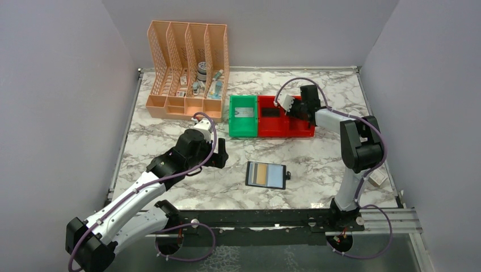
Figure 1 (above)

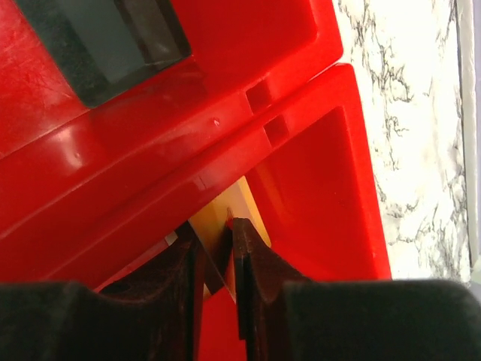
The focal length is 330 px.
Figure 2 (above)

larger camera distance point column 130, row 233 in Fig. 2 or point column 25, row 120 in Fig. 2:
point column 25, row 120 in Fig. 2
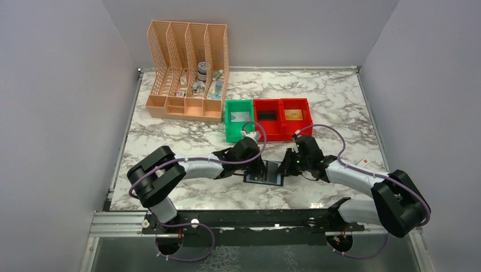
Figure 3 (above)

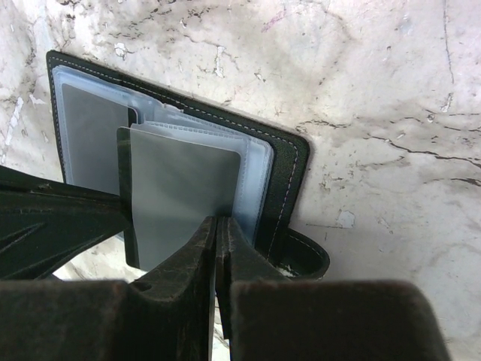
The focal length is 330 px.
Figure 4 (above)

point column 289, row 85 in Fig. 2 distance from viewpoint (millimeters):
100
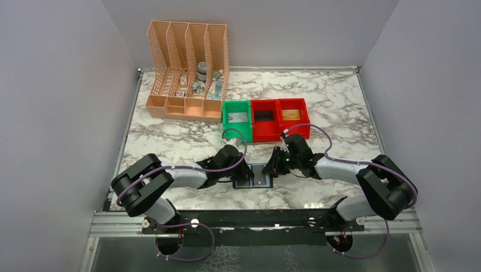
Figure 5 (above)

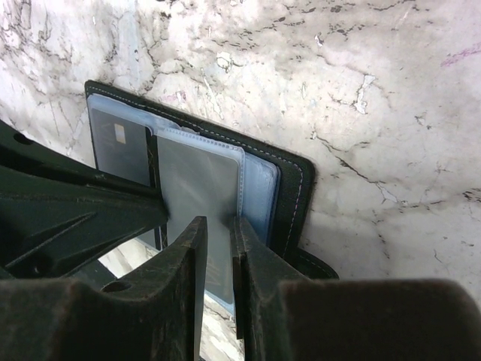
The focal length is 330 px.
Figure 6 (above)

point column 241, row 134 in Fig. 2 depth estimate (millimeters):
95
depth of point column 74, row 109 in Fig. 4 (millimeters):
179
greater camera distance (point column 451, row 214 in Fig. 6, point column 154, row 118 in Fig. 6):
point column 154, row 118 in Fig. 6
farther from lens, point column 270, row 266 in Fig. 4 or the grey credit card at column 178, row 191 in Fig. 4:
grey credit card at column 178, row 191 in Fig. 4
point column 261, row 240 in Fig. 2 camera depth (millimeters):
109
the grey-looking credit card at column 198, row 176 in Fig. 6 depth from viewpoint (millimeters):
158
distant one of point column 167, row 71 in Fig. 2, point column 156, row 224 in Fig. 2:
point column 167, row 71 in Fig. 2
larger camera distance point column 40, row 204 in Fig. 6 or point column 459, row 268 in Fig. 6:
point column 40, row 204 in Fig. 6
